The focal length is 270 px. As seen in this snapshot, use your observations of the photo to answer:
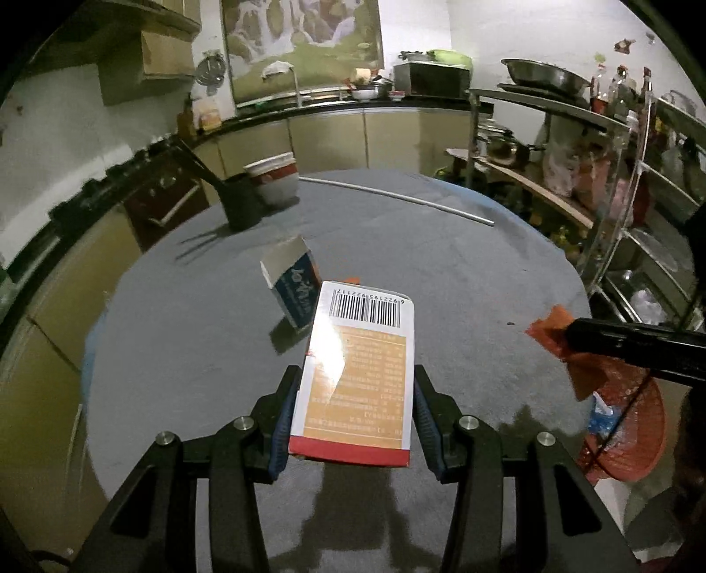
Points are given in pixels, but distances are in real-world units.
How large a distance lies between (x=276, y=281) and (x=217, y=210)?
51.6 centimetres

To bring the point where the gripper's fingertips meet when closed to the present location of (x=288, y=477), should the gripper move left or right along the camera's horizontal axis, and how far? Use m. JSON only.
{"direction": "left", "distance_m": 0.054}

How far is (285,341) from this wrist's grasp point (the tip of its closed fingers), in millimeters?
185

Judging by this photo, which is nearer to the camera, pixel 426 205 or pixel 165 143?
pixel 426 205

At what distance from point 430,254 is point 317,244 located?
183 millimetres

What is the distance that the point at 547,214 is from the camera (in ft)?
2.551

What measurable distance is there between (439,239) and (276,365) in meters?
0.317

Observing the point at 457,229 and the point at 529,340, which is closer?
the point at 529,340

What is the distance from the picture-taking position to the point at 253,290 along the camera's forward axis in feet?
1.205

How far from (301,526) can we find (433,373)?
7.45 inches

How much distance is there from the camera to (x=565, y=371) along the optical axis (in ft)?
0.746

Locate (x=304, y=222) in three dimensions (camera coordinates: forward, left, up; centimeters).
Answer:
(50.1, 9.2, 15.5)

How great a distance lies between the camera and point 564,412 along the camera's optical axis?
0.644ft

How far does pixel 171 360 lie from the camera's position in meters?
0.286

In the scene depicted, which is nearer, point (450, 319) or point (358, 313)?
point (358, 313)

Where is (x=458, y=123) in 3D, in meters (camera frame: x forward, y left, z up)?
(1.323, -0.661, 1.117)

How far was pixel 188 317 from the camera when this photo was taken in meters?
0.341

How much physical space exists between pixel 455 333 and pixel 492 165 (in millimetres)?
887

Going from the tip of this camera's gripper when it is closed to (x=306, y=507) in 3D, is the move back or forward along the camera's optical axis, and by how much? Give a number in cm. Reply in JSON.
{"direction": "forward", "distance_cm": 4.1}

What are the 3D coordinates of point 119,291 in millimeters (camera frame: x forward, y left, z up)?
(412, 488, 25)

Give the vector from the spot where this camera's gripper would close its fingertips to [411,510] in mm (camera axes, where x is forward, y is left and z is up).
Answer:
(33, -47, -129)

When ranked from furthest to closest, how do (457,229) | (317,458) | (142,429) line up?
(457,229), (142,429), (317,458)

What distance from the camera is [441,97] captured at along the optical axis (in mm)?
1317

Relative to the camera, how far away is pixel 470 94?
2.491ft

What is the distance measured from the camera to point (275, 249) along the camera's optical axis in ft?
0.907

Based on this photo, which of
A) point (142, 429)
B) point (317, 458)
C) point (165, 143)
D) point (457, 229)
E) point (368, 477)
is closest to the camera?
point (317, 458)

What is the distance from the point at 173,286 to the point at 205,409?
10.58 inches
